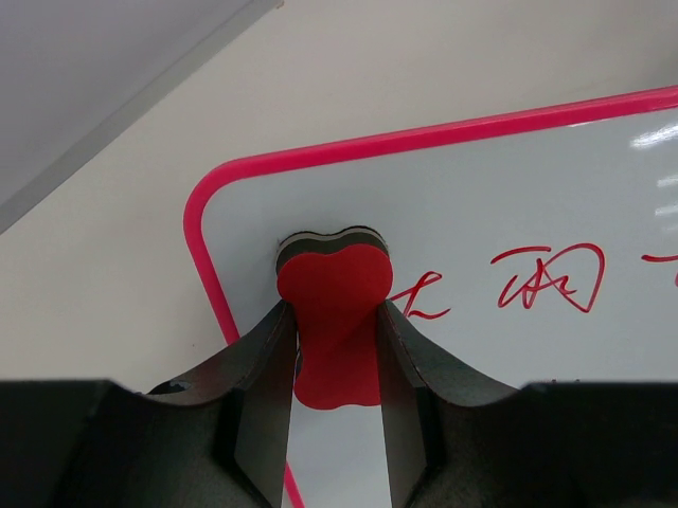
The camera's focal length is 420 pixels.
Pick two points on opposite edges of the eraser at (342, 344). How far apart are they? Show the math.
True size ≈ 6.6 cm
Endpoints: (330, 234), (350, 405)
Size in the image = √((350 − 330)² + (405 − 234)²) = 172 px
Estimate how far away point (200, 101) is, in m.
0.347
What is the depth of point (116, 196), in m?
0.336
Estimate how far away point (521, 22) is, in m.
0.349
